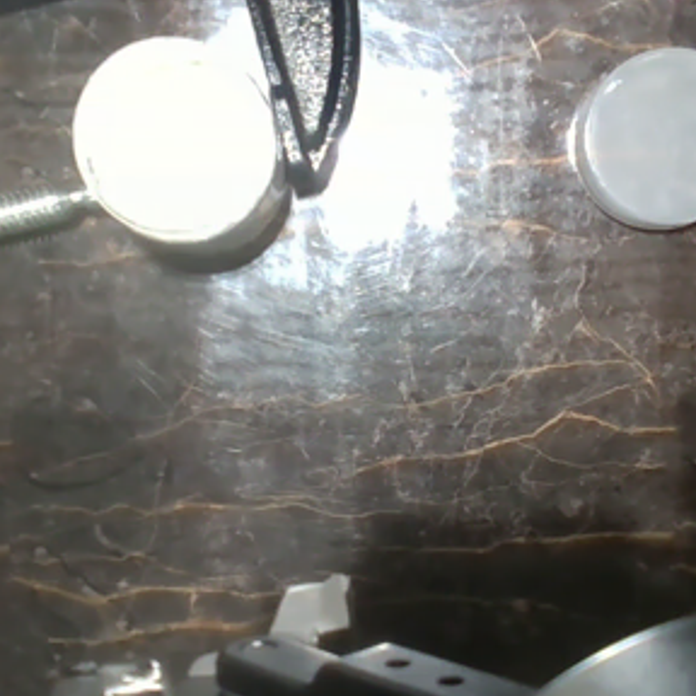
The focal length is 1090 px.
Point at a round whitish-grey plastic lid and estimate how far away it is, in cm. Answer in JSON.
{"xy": [668, 124], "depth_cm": 40.7}
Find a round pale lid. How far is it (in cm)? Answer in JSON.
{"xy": [180, 160], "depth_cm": 35.1}
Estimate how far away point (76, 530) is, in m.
0.426
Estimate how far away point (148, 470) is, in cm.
42.6
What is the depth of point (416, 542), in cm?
42.6
